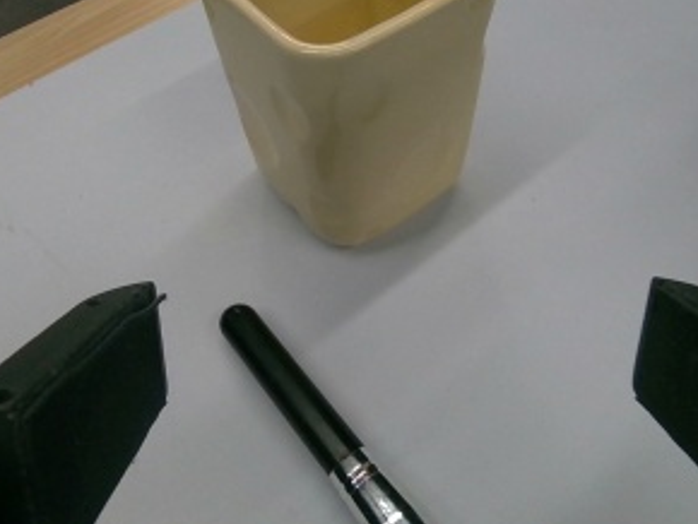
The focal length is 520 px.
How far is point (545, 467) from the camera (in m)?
0.187
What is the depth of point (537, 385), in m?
0.201
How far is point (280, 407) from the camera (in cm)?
19.3
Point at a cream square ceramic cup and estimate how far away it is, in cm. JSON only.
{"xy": [352, 56], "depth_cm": 14.3}
